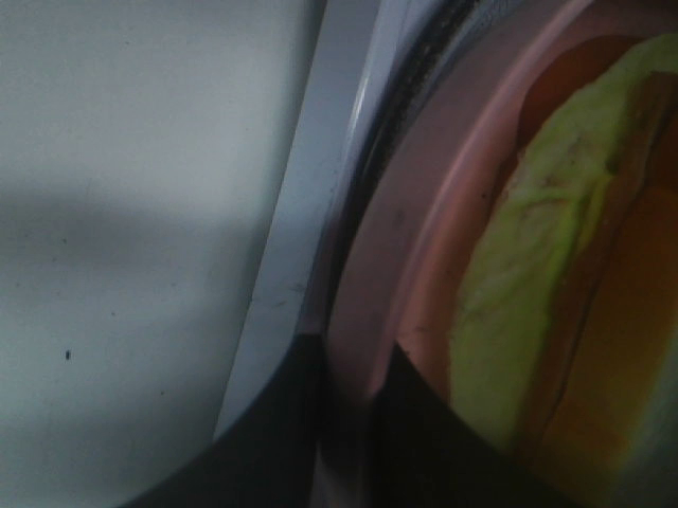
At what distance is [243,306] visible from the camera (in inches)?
7.59

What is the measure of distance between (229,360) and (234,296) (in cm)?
2.4

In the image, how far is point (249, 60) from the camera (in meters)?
0.176

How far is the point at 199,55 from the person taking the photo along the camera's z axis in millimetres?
167

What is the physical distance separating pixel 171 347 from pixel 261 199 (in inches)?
2.33

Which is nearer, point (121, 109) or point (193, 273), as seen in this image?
point (121, 109)

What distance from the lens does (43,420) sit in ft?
0.529

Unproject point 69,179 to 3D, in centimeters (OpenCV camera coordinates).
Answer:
(-7.7, -1.5, 15.2)

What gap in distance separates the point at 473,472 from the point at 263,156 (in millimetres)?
139

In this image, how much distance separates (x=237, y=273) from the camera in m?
0.189

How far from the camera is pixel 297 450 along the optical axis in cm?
7.2

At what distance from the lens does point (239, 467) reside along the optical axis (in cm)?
6.8

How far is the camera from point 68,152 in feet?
0.495

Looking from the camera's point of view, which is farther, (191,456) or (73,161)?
(191,456)

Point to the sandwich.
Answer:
(534, 265)

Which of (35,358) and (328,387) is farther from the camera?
(35,358)

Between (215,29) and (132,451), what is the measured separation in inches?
5.58

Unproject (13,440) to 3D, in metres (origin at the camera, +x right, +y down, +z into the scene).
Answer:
(-0.096, 0.061, 0.158)

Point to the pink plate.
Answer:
(424, 201)
